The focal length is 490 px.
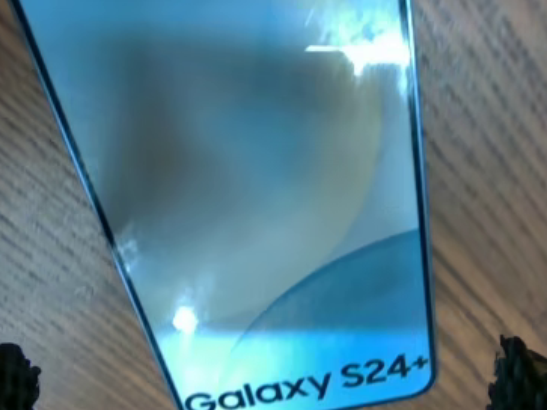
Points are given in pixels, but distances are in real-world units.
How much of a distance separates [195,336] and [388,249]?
56 mm

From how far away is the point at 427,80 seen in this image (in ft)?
0.37

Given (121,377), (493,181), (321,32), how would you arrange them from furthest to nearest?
(121,377) > (493,181) > (321,32)

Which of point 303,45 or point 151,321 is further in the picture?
point 151,321

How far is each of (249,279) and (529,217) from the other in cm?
7.5

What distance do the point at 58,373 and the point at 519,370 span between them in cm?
12.2

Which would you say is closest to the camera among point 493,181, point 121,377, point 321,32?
point 321,32

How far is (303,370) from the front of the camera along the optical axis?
13.8 cm

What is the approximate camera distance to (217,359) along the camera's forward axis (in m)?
0.14

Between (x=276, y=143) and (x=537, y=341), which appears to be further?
(x=537, y=341)

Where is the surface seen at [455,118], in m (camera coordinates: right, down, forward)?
(0.043, -0.021, 0.116)

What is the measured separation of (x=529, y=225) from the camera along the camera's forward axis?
0.428 ft

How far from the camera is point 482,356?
0.15 m

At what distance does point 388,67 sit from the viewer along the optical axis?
0.11 m

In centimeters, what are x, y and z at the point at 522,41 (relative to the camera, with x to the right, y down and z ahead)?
(5.6, -3.7, 10.9)

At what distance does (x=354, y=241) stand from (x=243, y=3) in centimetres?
6.2

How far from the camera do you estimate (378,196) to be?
0.392 ft

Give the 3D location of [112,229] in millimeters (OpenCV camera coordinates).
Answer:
(-39, 6, 117)

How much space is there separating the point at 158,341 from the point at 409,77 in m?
0.09

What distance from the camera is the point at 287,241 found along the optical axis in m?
0.12

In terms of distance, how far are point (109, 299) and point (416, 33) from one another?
0.10 metres

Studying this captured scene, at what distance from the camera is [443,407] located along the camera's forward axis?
159 mm

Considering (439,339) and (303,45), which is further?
(439,339)
